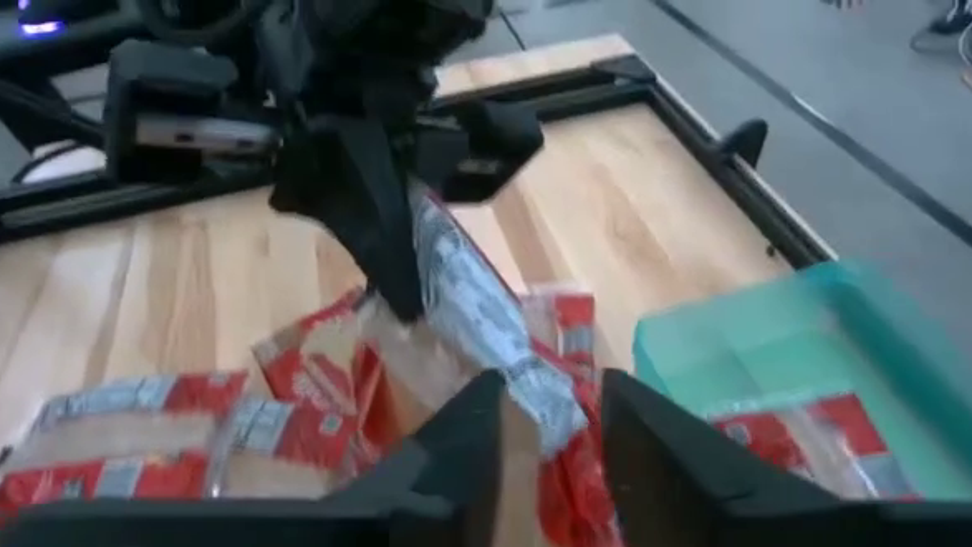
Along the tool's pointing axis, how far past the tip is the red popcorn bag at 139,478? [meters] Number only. 0.193
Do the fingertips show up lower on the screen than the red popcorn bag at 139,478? nope
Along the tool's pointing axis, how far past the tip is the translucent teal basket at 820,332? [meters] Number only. 0.289
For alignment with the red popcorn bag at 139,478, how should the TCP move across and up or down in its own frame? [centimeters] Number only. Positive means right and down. (-25.0, 17.7)
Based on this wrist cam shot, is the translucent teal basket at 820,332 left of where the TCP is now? nope
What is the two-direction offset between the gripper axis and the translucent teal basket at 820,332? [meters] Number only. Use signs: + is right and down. (0.238, 0.114)
